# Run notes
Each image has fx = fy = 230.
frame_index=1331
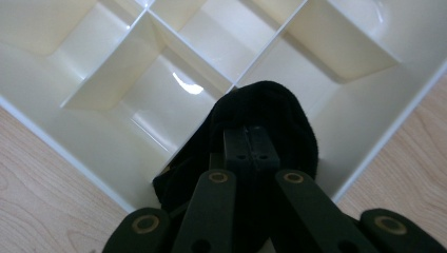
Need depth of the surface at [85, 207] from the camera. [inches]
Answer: 6.2 inches.
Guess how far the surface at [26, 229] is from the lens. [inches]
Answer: 6.2 inches.
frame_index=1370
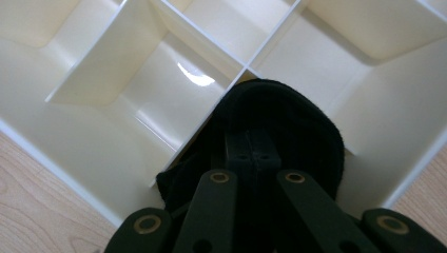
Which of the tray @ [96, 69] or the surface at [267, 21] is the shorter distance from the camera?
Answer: The tray @ [96, 69].
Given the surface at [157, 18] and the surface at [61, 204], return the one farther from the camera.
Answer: The surface at [61, 204].
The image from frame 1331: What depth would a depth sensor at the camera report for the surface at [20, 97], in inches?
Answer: 3.6 inches.
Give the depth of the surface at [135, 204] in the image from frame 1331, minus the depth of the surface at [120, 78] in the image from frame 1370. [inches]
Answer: -1.7 inches.
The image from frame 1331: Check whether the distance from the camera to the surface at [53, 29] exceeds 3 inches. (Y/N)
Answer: Y.
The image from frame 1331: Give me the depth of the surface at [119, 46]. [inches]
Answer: 4.5 inches.
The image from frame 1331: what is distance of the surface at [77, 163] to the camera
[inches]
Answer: 3.2 inches.
